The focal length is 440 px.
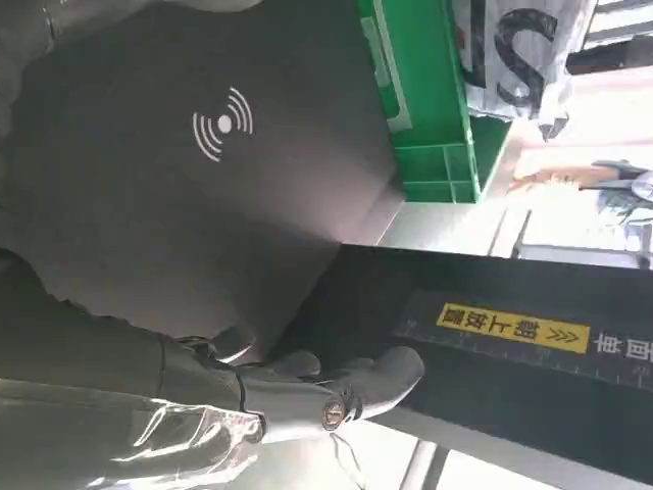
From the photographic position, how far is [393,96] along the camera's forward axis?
486mm

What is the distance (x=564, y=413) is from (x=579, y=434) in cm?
1.2

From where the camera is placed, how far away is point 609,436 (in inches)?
9.02

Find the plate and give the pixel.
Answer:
(209, 183)

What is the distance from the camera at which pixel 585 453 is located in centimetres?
22.7

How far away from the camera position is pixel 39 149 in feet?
0.66

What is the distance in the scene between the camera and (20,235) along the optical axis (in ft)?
0.65

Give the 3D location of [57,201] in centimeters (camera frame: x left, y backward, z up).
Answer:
(13.2, -21.0, 2.1)

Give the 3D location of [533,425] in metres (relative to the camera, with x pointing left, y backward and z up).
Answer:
(-0.113, -0.246, -0.099)

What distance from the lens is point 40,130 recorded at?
7.84 inches

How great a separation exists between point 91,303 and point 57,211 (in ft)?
0.17

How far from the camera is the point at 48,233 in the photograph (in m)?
0.21

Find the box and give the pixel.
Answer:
[429, 103]

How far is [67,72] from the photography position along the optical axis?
0.21 metres
